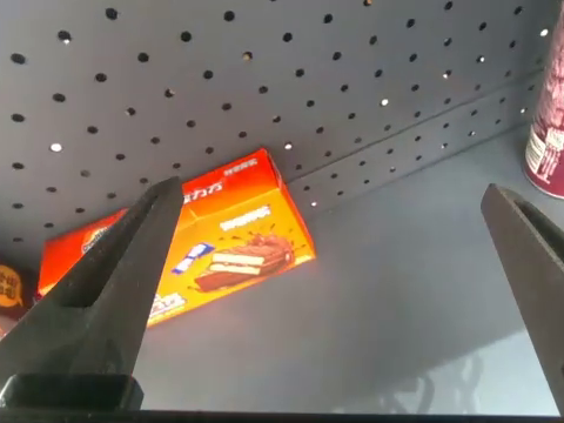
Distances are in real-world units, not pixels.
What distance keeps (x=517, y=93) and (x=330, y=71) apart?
171 millimetres

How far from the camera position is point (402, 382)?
253mm

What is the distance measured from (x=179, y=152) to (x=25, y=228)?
0.12m

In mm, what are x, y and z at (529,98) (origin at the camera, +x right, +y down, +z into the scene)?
(207, -95, 311)

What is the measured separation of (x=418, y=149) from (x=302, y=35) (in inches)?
5.92

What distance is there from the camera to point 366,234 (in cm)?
32.1

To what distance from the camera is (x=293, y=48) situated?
0.740 feet

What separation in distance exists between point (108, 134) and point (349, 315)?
0.675 feet

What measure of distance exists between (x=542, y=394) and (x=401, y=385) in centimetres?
8.4

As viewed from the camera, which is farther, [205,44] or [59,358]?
[205,44]

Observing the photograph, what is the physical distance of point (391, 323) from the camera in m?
0.28

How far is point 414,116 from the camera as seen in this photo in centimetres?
29.1

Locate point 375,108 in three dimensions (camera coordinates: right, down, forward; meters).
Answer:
(0.067, -0.074, 0.275)

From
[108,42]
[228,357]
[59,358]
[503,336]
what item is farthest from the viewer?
[228,357]

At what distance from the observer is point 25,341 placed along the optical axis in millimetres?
73

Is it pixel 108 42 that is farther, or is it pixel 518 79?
pixel 518 79

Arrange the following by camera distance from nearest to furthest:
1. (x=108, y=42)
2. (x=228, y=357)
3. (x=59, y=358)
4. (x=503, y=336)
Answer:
(x=59, y=358) → (x=108, y=42) → (x=503, y=336) → (x=228, y=357)

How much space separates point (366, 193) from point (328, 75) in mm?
127

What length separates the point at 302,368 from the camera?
0.28 meters

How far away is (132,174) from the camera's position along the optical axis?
0.854 ft

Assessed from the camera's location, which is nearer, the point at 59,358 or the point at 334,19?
the point at 59,358

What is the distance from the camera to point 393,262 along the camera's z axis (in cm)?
30.1

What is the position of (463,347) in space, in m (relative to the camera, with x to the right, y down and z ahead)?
(0.123, 0.092, 0.253)
